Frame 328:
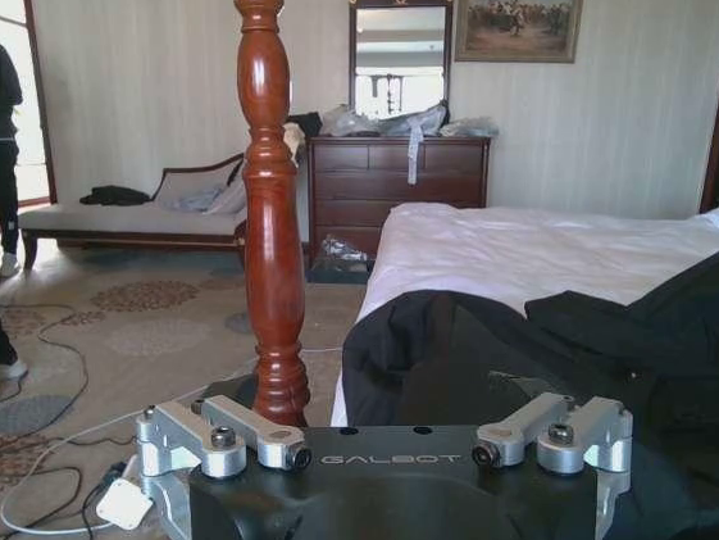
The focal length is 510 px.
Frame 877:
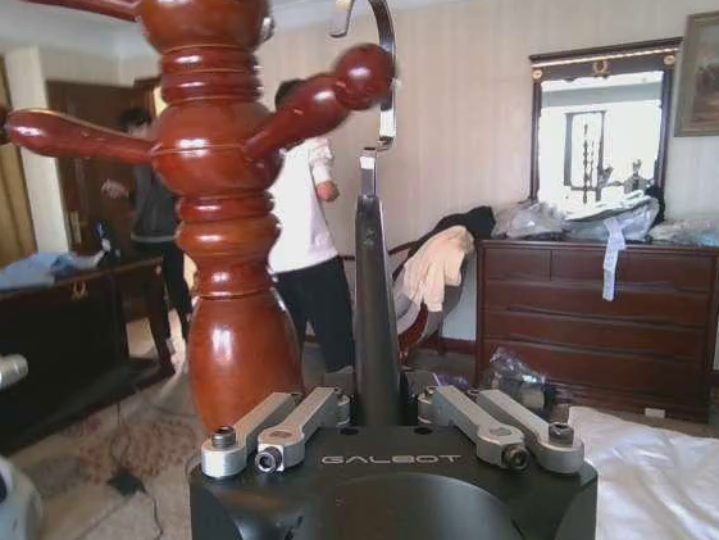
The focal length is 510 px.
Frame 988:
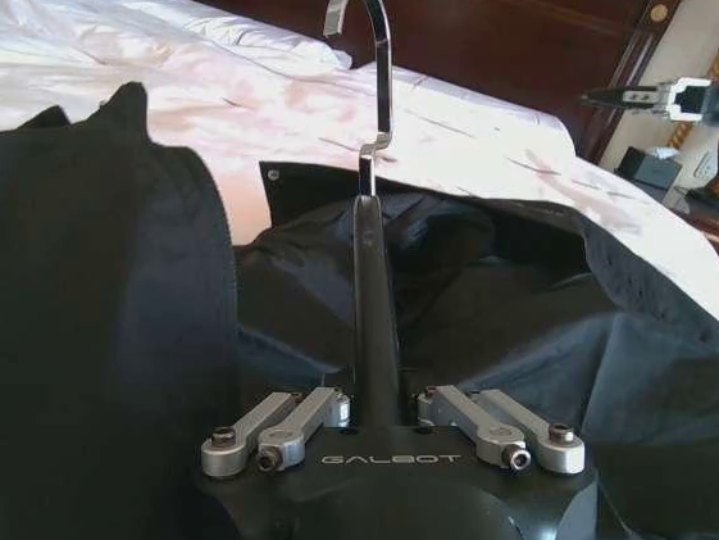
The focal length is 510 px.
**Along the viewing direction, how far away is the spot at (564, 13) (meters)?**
1.65

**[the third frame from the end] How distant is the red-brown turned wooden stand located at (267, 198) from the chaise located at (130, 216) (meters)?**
2.88

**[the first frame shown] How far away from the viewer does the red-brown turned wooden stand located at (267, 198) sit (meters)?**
0.77

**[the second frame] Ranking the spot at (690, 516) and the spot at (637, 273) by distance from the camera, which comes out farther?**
spot at (637, 273)

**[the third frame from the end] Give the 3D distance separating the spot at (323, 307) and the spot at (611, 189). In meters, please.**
2.38

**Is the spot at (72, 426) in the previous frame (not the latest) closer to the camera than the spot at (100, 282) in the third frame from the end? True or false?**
true

